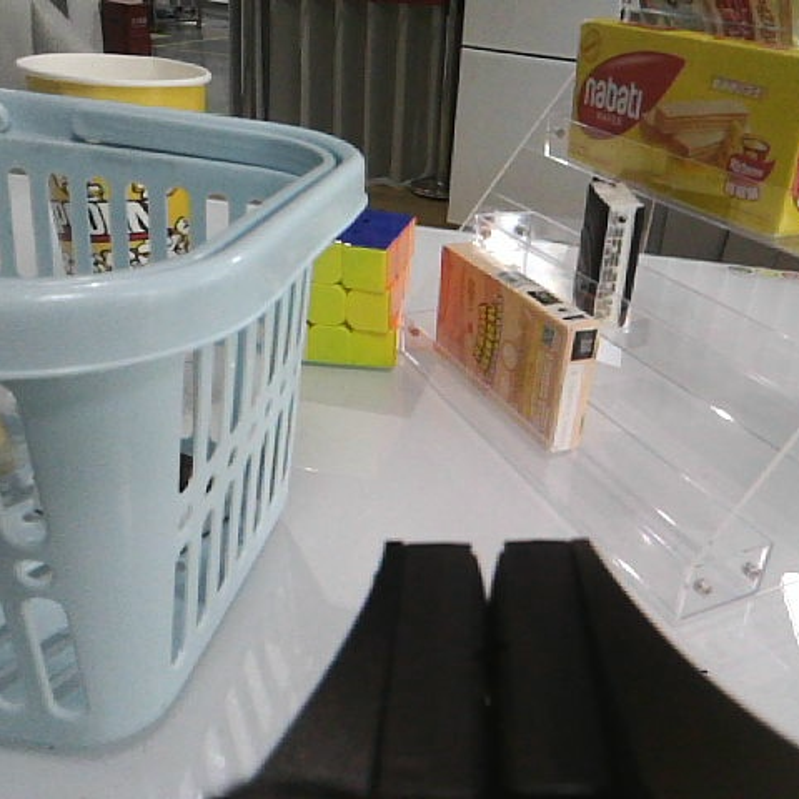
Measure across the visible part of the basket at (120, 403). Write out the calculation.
Physical span ≈ 25.6 cm
Opposite edges: (155, 109), (155, 719)
Apparent span = 719 − 109 = 610 px
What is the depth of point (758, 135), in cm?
43.5
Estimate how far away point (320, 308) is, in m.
0.554
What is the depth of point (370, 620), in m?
0.094
